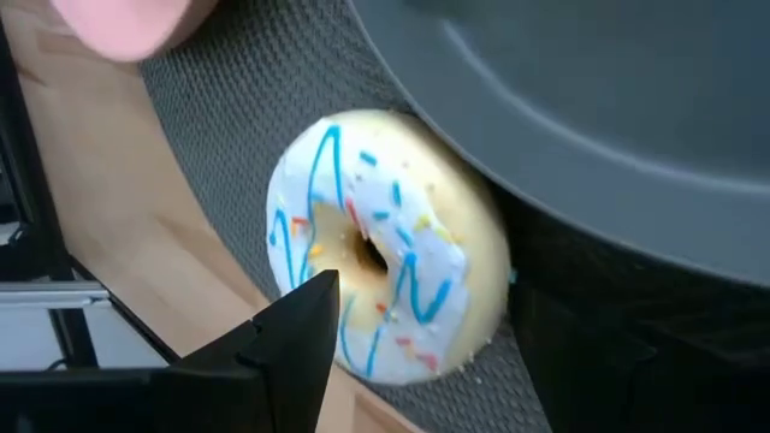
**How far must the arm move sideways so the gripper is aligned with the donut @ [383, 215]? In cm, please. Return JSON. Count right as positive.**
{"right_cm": -1.2}

